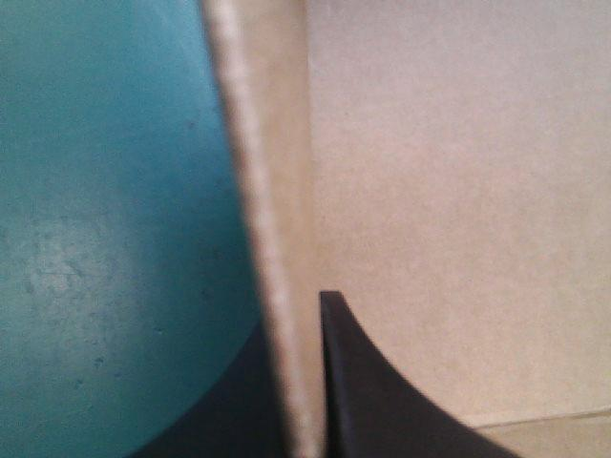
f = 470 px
Judging by eye, point <41, 99> is 19 cm from the camera.
In this photo, of point <346, 445> and point <139, 21>, the more distant one is point <139, 21>.
Measured from the camera, point <175, 349> is 21 cm away.
